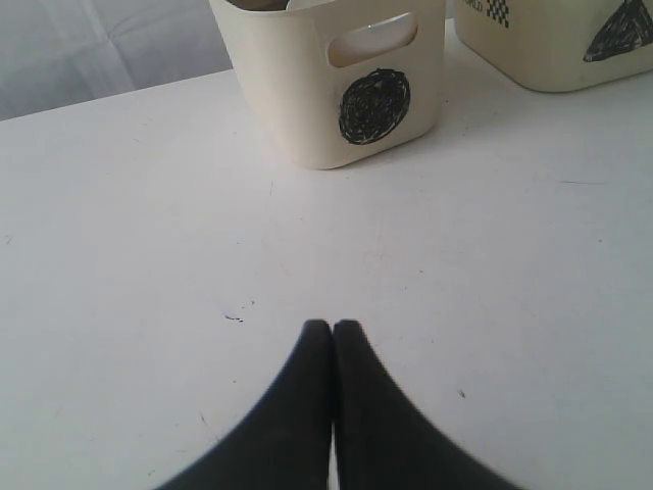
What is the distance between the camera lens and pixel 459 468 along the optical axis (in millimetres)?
64

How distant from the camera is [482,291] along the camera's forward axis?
32.5cm

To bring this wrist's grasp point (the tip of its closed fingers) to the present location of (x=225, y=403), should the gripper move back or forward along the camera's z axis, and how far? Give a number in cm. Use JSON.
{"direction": "forward", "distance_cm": 17.0}

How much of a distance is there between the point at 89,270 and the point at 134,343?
0.106 m

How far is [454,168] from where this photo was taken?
43.9 cm

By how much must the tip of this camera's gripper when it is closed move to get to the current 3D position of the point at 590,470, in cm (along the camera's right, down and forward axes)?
(11.8, 8.0, 10.9)

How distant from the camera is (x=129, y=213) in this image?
47.0 cm

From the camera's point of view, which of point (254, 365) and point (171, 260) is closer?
point (254, 365)

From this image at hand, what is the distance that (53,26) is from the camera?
0.694m

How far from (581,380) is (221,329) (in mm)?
216

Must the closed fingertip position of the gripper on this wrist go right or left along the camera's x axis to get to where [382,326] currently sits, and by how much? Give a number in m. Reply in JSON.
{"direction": "right", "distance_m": 0.034}

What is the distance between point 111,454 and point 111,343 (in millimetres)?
86

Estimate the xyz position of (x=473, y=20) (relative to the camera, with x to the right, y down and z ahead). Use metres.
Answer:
(0.169, -0.228, 0.572)

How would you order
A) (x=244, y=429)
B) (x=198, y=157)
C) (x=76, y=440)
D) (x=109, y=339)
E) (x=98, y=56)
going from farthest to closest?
(x=98, y=56) > (x=198, y=157) > (x=109, y=339) > (x=76, y=440) > (x=244, y=429)

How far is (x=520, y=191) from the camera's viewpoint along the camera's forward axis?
15.71 inches

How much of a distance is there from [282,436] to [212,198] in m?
0.410

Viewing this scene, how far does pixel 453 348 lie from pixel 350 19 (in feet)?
0.791

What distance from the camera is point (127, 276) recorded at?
1.309 feet

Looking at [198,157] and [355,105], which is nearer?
[355,105]

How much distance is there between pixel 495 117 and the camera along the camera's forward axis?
49.1 cm

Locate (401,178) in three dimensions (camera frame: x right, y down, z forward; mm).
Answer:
(68, -39, 442)

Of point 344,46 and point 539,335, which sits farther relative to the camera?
point 344,46

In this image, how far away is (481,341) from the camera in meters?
0.294

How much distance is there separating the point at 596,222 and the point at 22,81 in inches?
29.90

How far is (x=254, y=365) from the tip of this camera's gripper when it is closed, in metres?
0.202

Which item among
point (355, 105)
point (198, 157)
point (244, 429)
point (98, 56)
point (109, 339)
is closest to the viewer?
point (244, 429)

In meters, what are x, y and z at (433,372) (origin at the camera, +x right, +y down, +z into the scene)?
(0.061, 0.084, 0.284)
